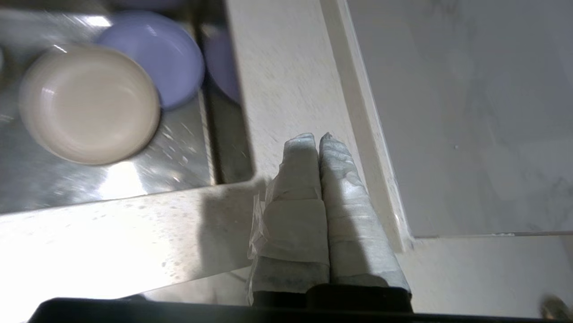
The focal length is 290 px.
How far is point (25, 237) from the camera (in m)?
0.279
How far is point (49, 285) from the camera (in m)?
0.275
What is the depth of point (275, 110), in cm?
43.1
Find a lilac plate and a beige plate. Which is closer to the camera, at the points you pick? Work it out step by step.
Lilac plate: at (144, 35), depth ≈ 59.2 cm
Beige plate: at (90, 101), depth ≈ 51.0 cm
Depths: 51.0 < 59.2
Answer: beige plate
